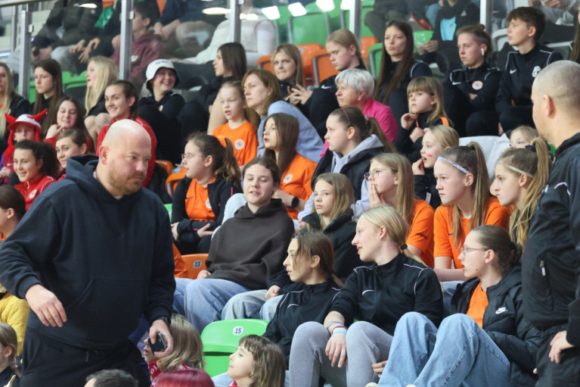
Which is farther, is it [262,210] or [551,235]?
[262,210]

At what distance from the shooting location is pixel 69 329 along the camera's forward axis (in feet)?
24.6

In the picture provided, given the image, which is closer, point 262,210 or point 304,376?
point 304,376

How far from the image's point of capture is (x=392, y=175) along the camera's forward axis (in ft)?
36.4

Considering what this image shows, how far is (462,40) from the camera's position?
45.6 feet

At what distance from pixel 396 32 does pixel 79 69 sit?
3.91 meters

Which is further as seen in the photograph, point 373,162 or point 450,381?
point 373,162

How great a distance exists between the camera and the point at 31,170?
13989mm

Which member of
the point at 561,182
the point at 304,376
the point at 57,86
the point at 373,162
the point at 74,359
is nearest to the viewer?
the point at 561,182

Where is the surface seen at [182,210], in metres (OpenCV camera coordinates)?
(-0.76, 0.12, 13.63)

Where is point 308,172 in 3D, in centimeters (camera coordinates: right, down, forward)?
(13, -15, 1330)

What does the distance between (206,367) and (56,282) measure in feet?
9.06

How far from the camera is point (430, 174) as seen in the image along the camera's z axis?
486 inches

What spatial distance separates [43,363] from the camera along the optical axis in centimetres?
757

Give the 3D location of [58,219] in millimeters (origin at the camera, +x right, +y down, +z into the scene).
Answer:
(-905, 101, 7497)

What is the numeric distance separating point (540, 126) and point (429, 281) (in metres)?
2.91

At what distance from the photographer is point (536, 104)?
6.65 m

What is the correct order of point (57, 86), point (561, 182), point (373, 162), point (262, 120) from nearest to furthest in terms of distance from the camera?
point (561, 182)
point (373, 162)
point (262, 120)
point (57, 86)

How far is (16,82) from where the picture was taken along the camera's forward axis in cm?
1790

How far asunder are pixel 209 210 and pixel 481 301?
4296mm

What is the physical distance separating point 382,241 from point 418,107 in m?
3.65

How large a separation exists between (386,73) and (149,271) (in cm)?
702

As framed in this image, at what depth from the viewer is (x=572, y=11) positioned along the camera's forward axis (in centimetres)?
1368
